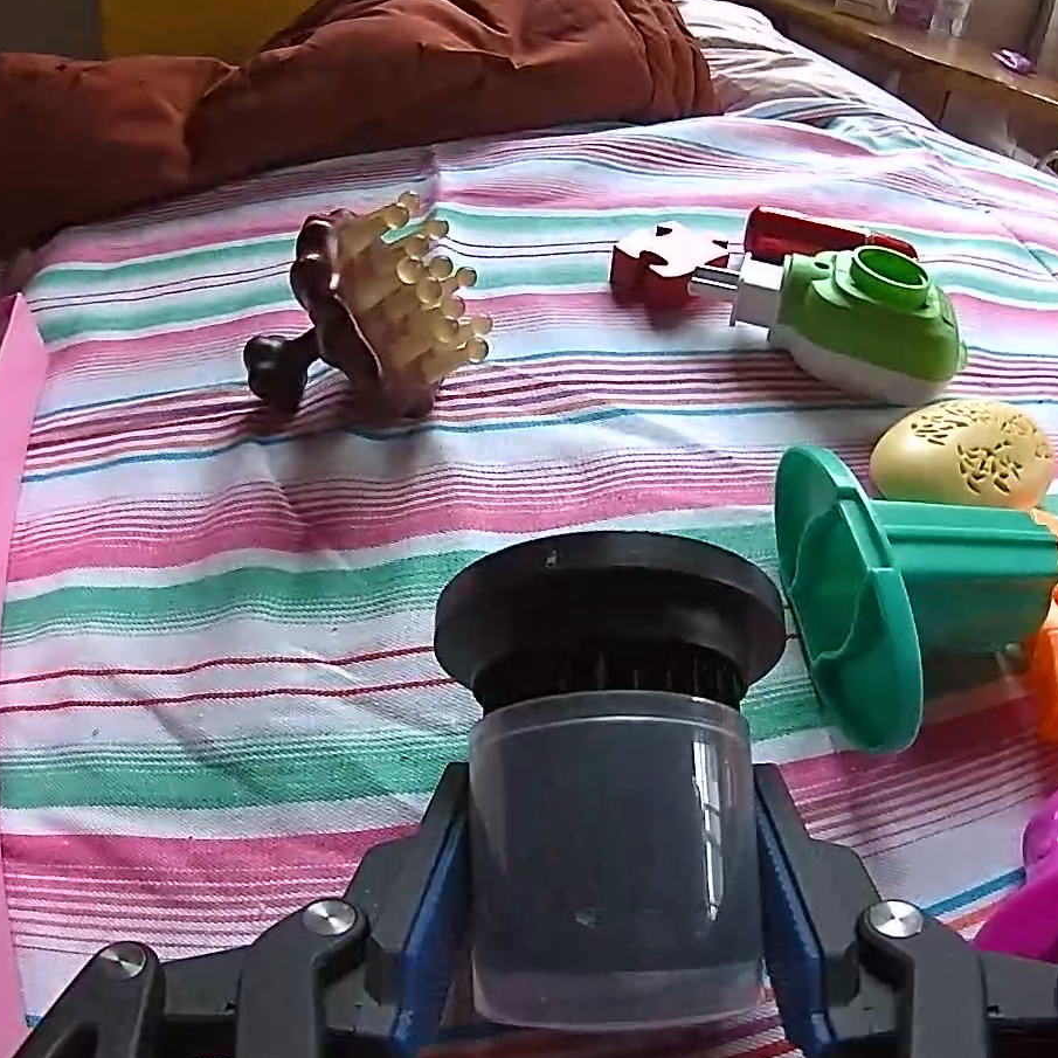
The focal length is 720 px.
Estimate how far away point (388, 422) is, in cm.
19.0
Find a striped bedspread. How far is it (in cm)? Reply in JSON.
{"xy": [218, 592], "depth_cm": 15.1}
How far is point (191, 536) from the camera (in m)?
0.160
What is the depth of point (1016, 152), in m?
0.777
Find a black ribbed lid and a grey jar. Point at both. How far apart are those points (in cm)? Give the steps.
Black ribbed lid: pixel (610, 619), depth: about 9.9 cm
Grey jar: pixel (613, 858), depth: about 8.7 cm
Difference across the image: about 3.0 cm
Depth difference = 9.9 - 8.7 = 1.2 cm
Total distance = sqrt(difference across the image^2 + depth difference^2) = sqrt(3.0^2 + 1.2^2) = 3.2 cm
